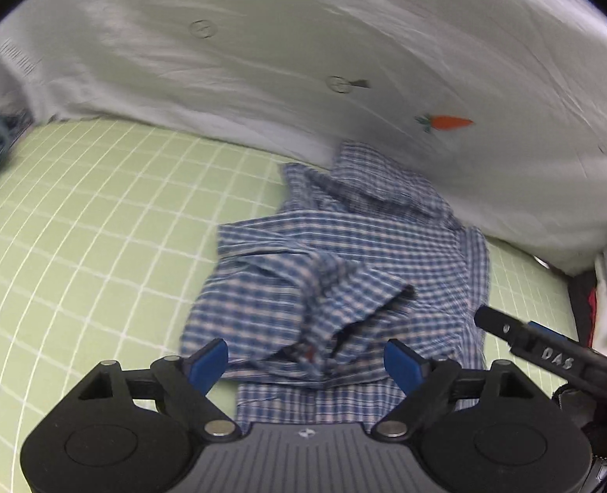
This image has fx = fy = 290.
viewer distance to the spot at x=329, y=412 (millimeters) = 189
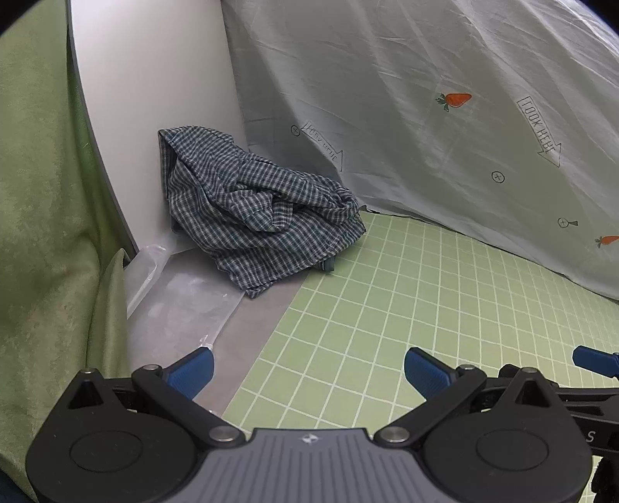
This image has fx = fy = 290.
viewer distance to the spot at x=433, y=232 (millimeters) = 572
